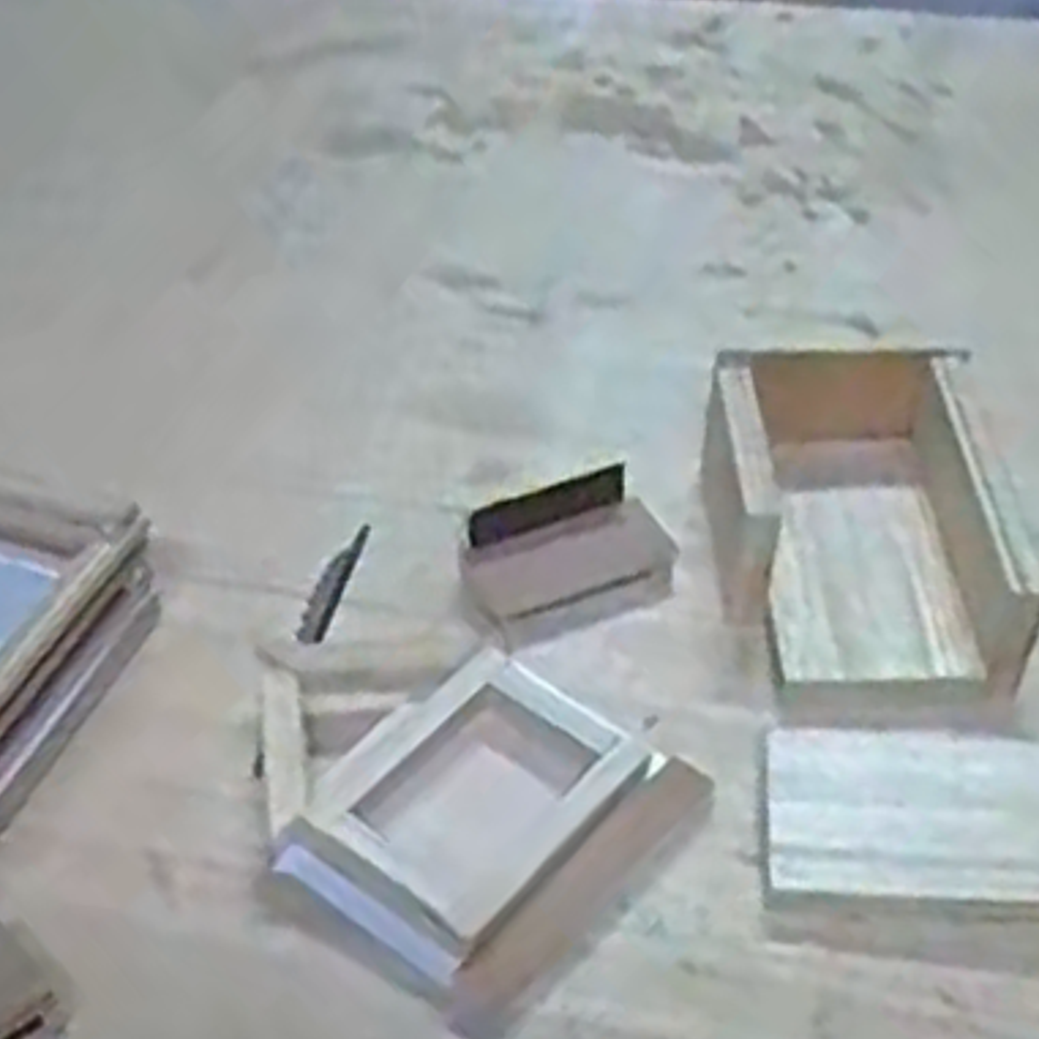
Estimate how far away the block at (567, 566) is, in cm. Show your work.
Edge pixels: (466, 599), (667, 532)
True span ≈ 9.4 cm
Span in the image = sqrt((667 - 466)^2 + (599 - 532)^2) = 212 px
Focal length ≈ 1560 px
Depth = focal length * true span / span in the image = 1560 * 9.4 / 212 = 69.2 cm
